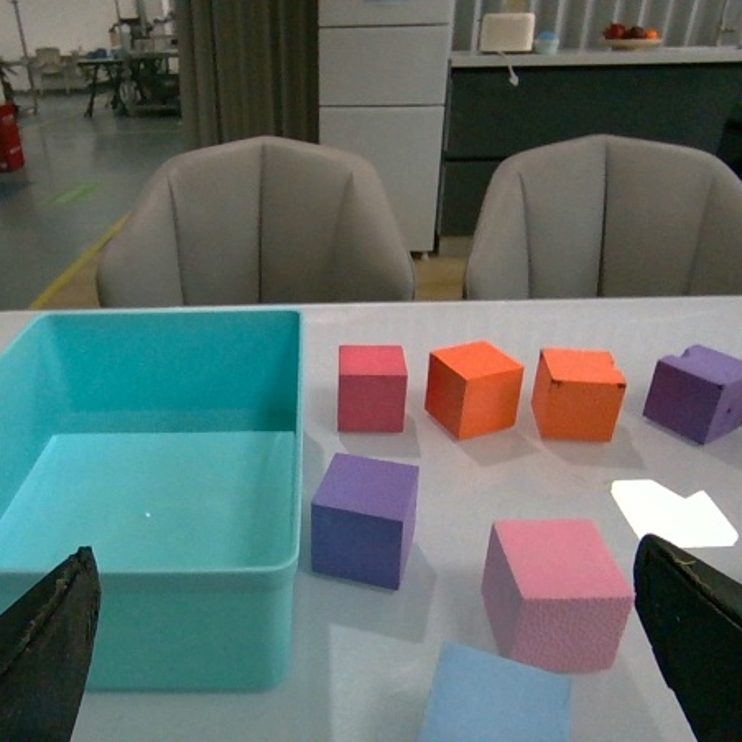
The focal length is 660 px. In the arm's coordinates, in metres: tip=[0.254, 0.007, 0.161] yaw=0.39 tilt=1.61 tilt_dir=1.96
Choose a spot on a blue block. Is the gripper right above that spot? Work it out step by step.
Blue block: pixel (496, 731)
Where the gripper would land: below the picture
Gap right in the picture ~ 0.082 m
Gap up in the picture ~ 0.100 m
Picture right, in the arm's axes = (cos(yaw), sin(yaw)) = (cos(0.39), sin(0.39)) = (0.925, 0.380)
Picture up, in the arm's axes = (-sin(yaw), cos(yaw)) = (-0.380, 0.925)
Move = gap right * picture right + gap up * picture up = 0.082 * (0.925, 0.380) + 0.100 * (-0.380, 0.925) = (0.038, 0.124) m
Target = tip + move = (0.254, 0.007) + (0.038, 0.124) = (0.292, 0.131) m
Length of the move = sqrt(0.038**2 + 0.124**2) = 0.130 m
Lined up (within 0.02 m)? 0.130 >= 0.02, so no
